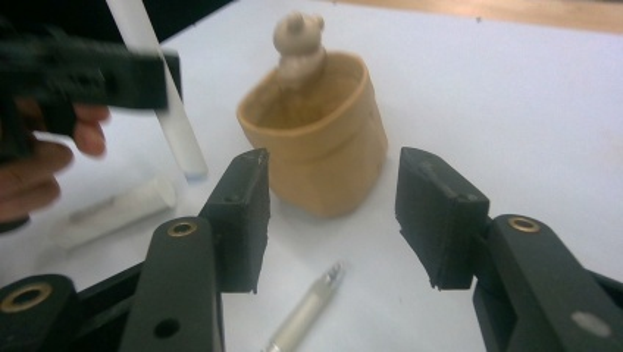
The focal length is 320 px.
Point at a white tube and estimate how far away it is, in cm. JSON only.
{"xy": [113, 213], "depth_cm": 23.1}
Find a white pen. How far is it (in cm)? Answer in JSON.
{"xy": [291, 333], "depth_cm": 16.2}
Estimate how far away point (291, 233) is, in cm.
20.6
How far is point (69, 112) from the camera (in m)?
0.17
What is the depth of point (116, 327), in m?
0.06
